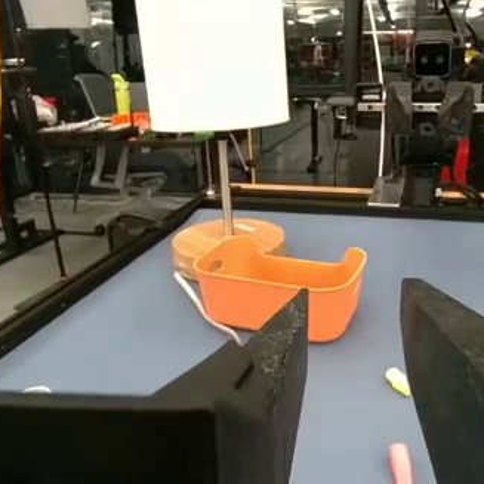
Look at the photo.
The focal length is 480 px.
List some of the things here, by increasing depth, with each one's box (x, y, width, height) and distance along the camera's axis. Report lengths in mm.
1. orange plastic basket: [194, 237, 173, 105]; 427 mm
2. yellow bottle: [111, 74, 19, 41]; 2624 mm
3. gray office chair: [74, 74, 93, 157]; 2790 mm

